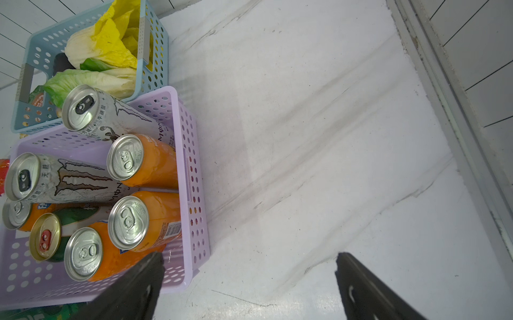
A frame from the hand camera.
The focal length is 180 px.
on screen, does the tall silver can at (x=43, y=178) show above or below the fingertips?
above
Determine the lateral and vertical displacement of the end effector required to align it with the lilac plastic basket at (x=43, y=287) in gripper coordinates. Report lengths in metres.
0.361m to the left, 0.236m down
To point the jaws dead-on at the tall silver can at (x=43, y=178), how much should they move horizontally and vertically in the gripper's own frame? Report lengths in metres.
0.238m to the left, 0.021m down
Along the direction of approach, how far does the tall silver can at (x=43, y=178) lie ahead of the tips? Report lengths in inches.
about 4.3in
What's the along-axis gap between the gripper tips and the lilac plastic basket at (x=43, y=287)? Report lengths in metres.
about 0.121m
